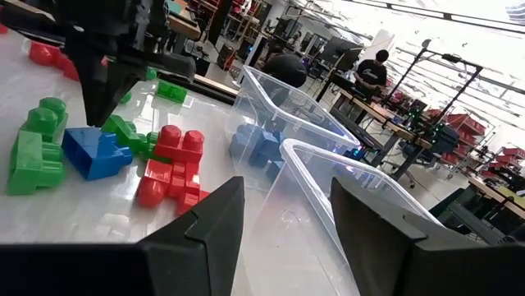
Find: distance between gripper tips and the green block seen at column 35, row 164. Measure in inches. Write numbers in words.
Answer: Eleven inches
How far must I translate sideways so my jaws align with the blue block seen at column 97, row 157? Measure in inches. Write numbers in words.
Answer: Left eight inches
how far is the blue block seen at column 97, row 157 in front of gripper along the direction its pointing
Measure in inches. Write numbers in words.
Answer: Seven inches
